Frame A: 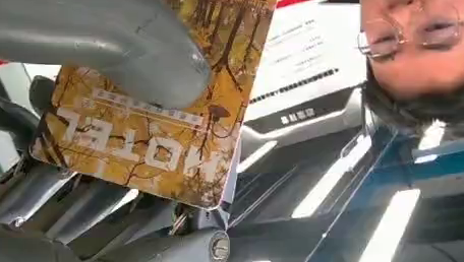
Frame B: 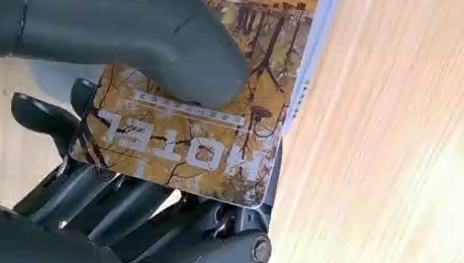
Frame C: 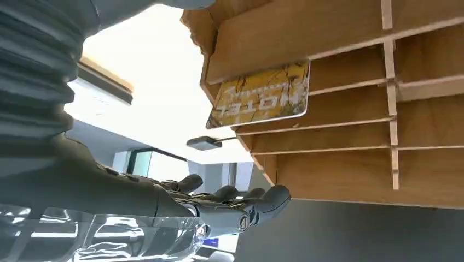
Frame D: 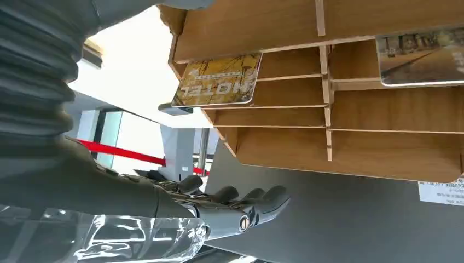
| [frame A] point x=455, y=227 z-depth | 2.97 m. |
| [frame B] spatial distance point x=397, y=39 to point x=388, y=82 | 0.03 m. |
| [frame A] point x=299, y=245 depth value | 3.38 m. |
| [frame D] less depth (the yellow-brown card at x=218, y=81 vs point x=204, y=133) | The yellow-brown card at x=218, y=81. |
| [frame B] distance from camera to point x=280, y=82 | 0.12 m. |
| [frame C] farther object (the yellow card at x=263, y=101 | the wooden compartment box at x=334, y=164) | The wooden compartment box. |
